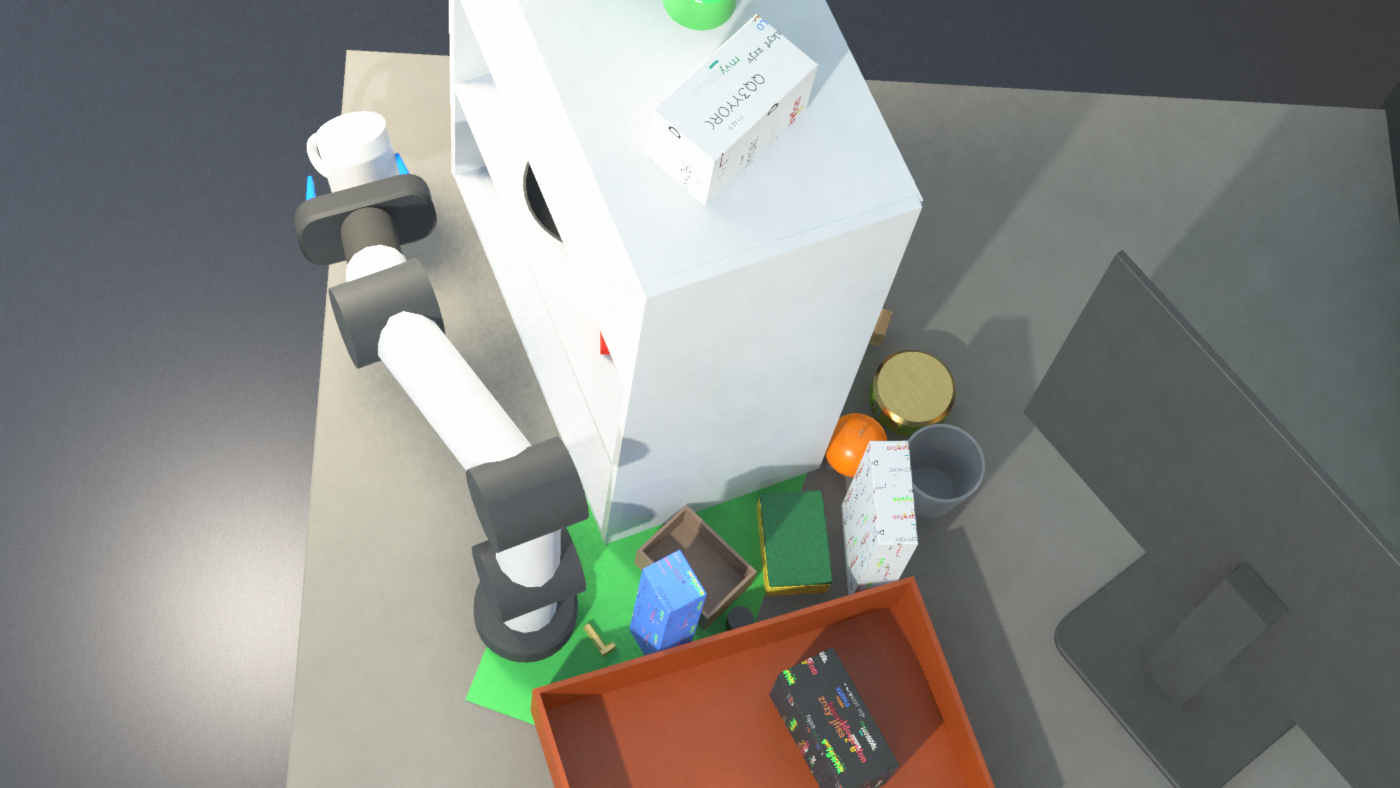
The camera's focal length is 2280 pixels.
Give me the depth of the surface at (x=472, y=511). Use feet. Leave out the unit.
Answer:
7.4
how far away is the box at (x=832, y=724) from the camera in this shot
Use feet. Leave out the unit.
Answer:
6.9
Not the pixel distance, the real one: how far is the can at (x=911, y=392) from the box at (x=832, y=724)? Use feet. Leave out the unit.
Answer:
1.2
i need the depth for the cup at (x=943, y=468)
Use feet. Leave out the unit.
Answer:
7.5
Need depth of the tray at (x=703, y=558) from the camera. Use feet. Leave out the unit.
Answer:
7.4
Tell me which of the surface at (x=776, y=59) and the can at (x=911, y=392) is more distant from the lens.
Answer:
can at (x=911, y=392)
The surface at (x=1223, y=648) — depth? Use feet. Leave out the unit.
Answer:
6.8
